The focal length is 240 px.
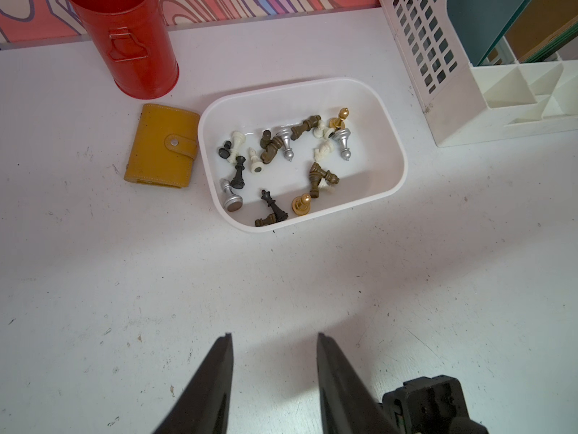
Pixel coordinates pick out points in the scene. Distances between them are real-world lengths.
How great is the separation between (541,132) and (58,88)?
0.780m

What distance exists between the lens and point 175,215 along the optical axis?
30.3 cm

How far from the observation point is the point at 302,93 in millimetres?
324

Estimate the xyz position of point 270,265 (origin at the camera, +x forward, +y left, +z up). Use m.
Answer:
(0.310, 0.025, -0.057)

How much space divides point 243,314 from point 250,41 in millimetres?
402

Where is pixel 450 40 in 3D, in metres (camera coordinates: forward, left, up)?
(0.372, -0.237, 0.245)

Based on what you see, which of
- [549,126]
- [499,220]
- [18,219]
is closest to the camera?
[18,219]

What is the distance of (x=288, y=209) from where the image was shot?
0.333m

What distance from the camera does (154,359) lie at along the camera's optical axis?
25.8cm

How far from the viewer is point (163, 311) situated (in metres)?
0.272

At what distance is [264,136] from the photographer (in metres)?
0.331

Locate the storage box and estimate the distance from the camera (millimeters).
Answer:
(398, 157), 325 millimeters

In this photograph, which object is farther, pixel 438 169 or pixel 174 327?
pixel 438 169

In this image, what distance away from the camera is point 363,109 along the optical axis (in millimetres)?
363

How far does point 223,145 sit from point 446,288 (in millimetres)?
360

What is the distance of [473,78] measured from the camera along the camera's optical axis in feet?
1.133

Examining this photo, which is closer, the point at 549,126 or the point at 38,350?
the point at 38,350

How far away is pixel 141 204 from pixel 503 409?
1.680ft
